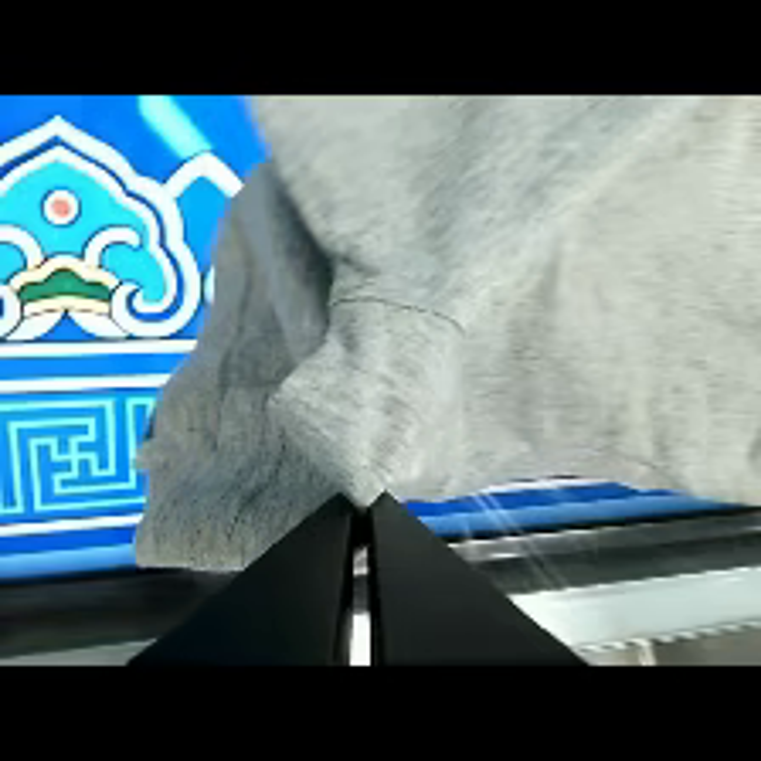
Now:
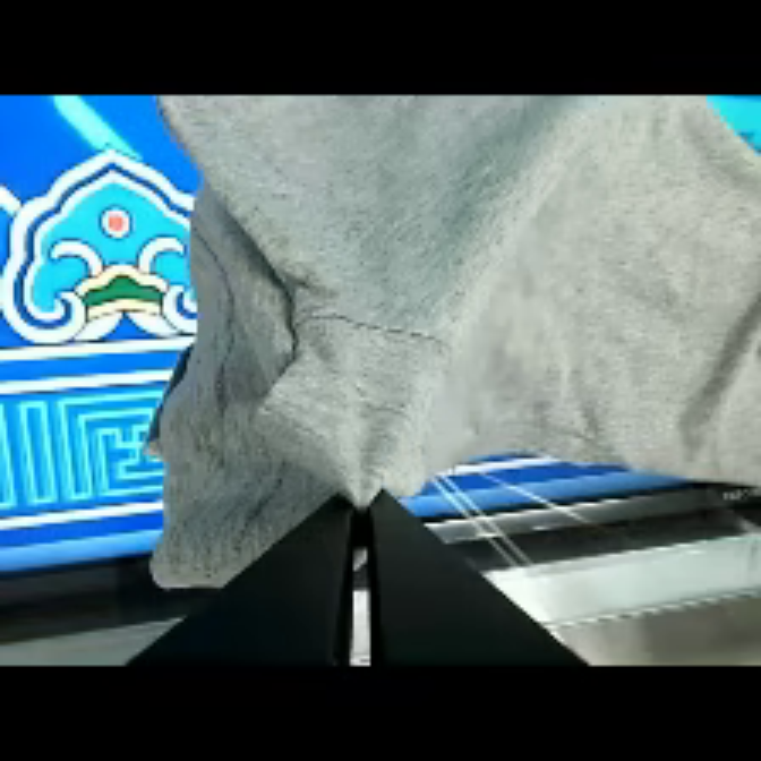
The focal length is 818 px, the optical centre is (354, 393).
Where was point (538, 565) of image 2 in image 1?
[573, 587]
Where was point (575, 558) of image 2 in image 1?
[613, 581]
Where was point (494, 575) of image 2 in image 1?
[529, 596]
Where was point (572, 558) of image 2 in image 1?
[610, 580]
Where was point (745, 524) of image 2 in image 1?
out of view
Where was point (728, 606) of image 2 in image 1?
out of view
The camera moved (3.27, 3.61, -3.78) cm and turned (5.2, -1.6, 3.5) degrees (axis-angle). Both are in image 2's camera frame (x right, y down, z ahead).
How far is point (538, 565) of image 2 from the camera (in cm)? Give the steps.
Match in image 1: (573, 587)
Lens distortion: small
With the camera's turn undone = (573, 587) rotated by (-5.2, 1.6, -3.5) degrees = (618, 654)
Disparity in y = 654 − 565 = 89 px
Pixels from centre = 654 − 393 = 261 px
Depth = (focal length × move down − pixels from centre × move ahead) / disparity = (818 × 3.61 − 261 × (-3.78)) / 89 = (2952.98 − (-986.58)) / 89 = 3939.56 / 89 = 44.3 cm
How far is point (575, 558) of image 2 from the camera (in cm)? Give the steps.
Match in image 1: (613, 581)
Lens distortion: small
With the camera's turn undone = (613, 581) rotated by (-5.2, 1.6, -3.5) degrees = (659, 646)
Disparity in y = 646 − 558 = 88 px
Pixels from centre = 646 − 393 = 253 px
Depth = (focal length × move down − pixels from centre × move ahead) / disparity = (818 × 3.61 − 253 × (-3.78)) / 88 = (2952.98 − (-956.34)) / 88 = 3909.32 / 88 = 44.4 cm
